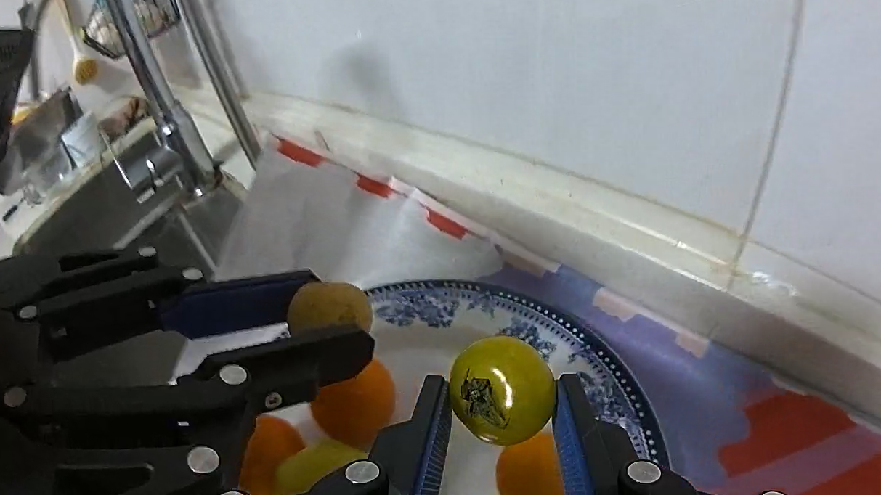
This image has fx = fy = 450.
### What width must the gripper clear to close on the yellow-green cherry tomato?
2.7 centimeters

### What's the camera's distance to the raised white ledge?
19.7 centimeters

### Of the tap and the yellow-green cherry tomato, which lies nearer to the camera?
the yellow-green cherry tomato

